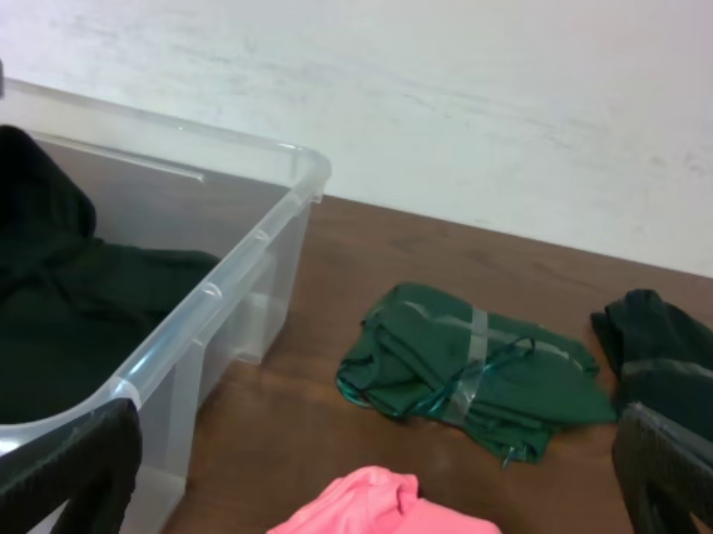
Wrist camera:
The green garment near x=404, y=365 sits two hundred twenty-four millimetres from the gripper's fingertips.
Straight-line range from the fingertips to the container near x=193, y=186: three hundred seventeen millimetres.
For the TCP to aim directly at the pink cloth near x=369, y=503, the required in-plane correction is four millimetres left and one hundred thirty millimetres down.
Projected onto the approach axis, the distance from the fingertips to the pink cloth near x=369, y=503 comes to ninety-one millimetres.
